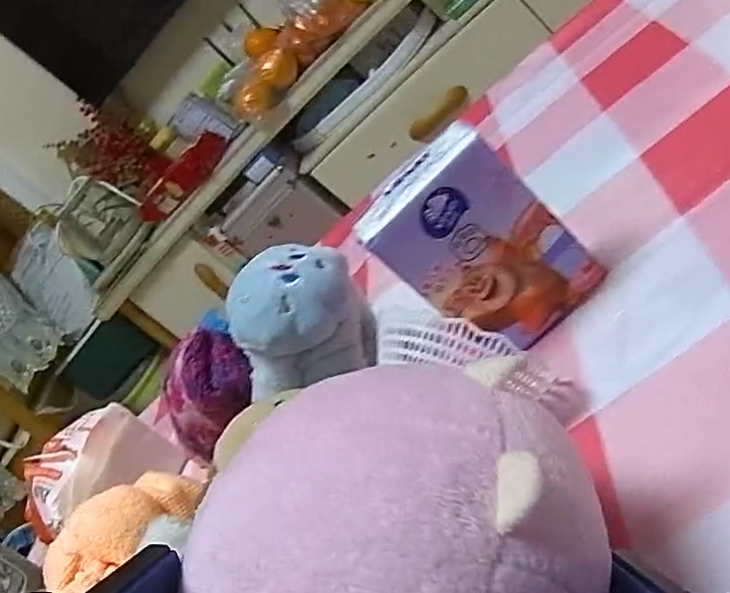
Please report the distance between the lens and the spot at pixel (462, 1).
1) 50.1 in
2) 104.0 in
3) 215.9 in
1
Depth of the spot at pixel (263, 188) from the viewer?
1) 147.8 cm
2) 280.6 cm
1
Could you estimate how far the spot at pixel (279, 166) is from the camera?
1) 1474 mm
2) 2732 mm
1
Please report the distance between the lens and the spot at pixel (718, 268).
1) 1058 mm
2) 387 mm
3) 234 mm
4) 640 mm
3
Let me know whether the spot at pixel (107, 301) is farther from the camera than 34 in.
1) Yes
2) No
1
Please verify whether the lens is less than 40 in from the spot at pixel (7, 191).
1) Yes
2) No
2
